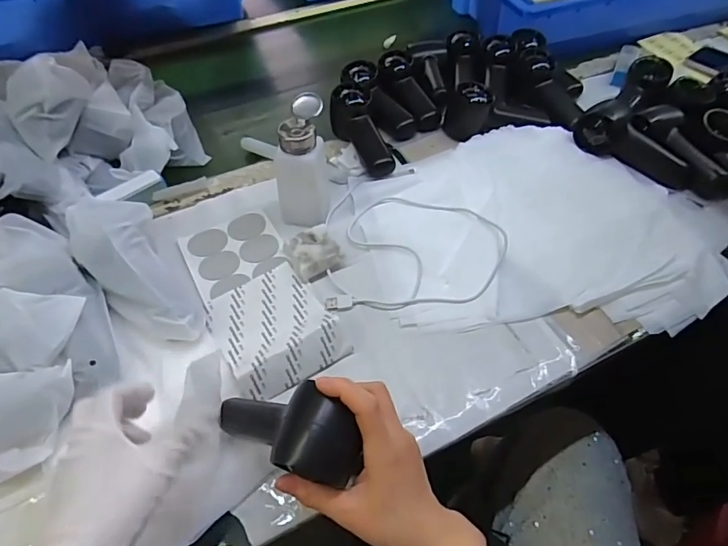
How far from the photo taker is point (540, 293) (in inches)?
20.29

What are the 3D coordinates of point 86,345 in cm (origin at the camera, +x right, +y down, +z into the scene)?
(-26.2, 6.9, 44.6)

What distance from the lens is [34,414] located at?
0.41 m

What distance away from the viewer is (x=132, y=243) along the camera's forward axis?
1.604 feet

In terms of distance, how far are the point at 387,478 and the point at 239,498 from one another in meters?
0.15

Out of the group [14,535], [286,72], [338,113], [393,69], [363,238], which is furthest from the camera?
[286,72]

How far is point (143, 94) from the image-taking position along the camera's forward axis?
695mm

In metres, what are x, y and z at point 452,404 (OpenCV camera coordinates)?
(0.085, 0.127, 0.454)

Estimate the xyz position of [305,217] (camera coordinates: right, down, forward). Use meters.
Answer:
(-0.071, -0.067, 0.569)

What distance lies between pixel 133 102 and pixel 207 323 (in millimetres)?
378

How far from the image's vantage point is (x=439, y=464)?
2.242 feet

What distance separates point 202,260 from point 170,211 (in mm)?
108

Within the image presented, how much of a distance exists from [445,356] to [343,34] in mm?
1226

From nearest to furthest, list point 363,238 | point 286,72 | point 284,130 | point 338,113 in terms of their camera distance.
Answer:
point 284,130
point 363,238
point 338,113
point 286,72

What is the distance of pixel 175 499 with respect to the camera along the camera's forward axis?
397 mm

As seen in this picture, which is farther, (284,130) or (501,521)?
(501,521)

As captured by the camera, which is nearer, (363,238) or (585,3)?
(363,238)

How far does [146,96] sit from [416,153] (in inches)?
16.14

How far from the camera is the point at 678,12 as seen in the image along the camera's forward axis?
3.119 feet

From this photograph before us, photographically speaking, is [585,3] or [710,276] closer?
[710,276]

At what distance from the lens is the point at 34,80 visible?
1.753 feet

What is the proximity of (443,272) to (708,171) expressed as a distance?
397mm

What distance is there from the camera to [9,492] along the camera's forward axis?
1.340 ft
